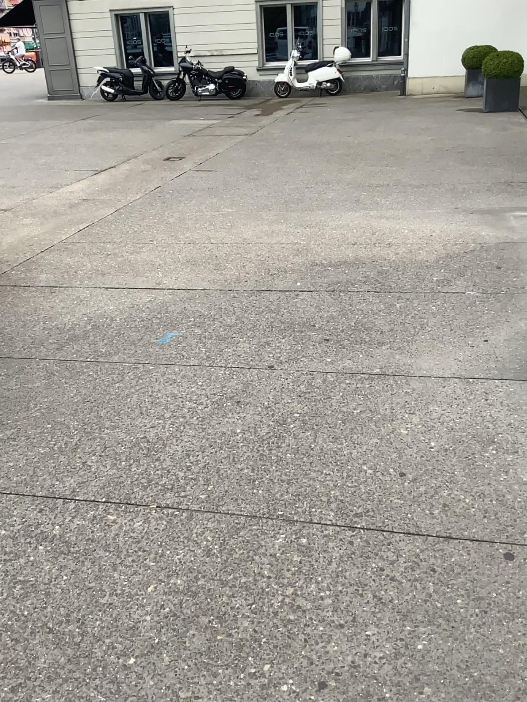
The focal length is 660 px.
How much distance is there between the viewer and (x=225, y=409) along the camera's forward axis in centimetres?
304

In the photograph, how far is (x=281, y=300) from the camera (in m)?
4.23

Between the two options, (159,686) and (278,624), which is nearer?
(159,686)

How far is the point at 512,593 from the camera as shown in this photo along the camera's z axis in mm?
1950

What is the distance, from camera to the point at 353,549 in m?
2.17

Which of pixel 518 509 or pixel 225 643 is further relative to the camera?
pixel 518 509

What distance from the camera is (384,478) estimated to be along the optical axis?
8.18 feet

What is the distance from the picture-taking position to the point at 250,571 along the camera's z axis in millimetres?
2115

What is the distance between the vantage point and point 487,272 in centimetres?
439

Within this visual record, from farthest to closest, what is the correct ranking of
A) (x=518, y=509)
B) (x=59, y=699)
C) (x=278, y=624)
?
(x=518, y=509) > (x=278, y=624) > (x=59, y=699)

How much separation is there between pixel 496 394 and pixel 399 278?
1.60m

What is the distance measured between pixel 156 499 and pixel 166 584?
16.9 inches

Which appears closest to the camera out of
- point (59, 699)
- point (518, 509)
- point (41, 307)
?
point (59, 699)

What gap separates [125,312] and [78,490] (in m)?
1.85

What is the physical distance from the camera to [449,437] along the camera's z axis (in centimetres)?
269

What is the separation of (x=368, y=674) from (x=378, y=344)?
2.02 metres

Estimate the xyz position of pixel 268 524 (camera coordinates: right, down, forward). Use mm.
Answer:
(19, 601, 2307)

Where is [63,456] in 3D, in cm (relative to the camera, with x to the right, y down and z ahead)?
(-83, 44, 279)

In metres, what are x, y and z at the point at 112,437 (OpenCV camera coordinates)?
(-0.65, 0.38, 2.89)

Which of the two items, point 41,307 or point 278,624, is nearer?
point 278,624

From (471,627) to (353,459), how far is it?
0.86 meters

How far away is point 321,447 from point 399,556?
671mm

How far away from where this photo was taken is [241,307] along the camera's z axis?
4.19 m
